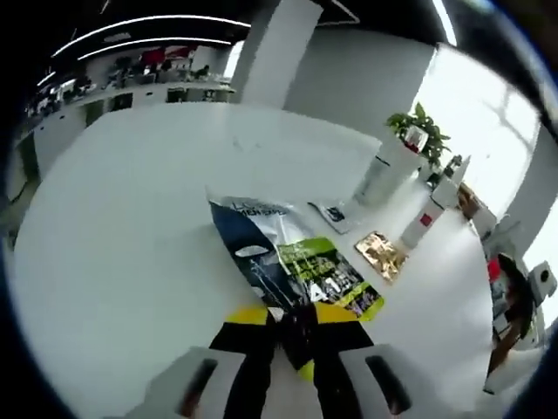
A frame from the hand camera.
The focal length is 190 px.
Need the farther of the spot at x=327, y=156 and the spot at x=182, y=279 from the camera.
1: the spot at x=182, y=279
2: the spot at x=327, y=156
Answer:
2
Camera-to-spot at x=283, y=175 range?
1: 86 centimeters
2: 44 centimeters
3: 23 centimeters
Answer:
3
Which lies at a shorter distance from the camera: the spot at x=398, y=317 or the spot at x=178, y=314?
1: the spot at x=178, y=314
2: the spot at x=398, y=317
Answer:
1
Find the distance between the spot at x=283, y=175 and the spot at x=178, y=314.
1: 46 centimeters
2: 29 centimeters
3: 70 centimeters
4: 19 centimeters
Answer:
4
Does the spot at x=131, y=239 lie farther from the camera than the spot at x=383, y=271?
1: No
2: Yes
Answer:
1
distance from the spot at x=131, y=239 to the spot at x=327, y=156?
1: 35 centimeters
2: 17 centimeters
Answer:
1
